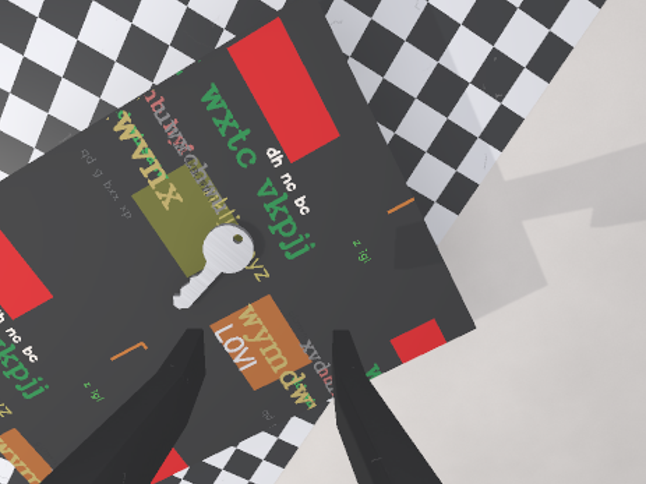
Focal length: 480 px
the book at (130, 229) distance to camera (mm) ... 189
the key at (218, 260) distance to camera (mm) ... 191
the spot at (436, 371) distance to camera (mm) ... 259
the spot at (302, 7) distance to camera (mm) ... 170
